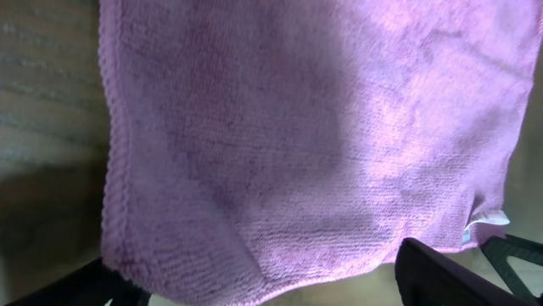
The spot at <436, 70> and the spot at <26, 98> differ in depth, and the closer of them is the spot at <26, 98>.
The spot at <383, 119> lies at roughly 143 millimetres from the camera.
Of the spot at <314, 121> and the spot at <158, 291>, nearest the camera position is the spot at <158, 291>.
The distance separating the spot at <158, 291> and the spot at <19, 216> is roughly 46 millimetres.
The distance from the camera to the spot at <19, 216> comes out to 78 millimetres.
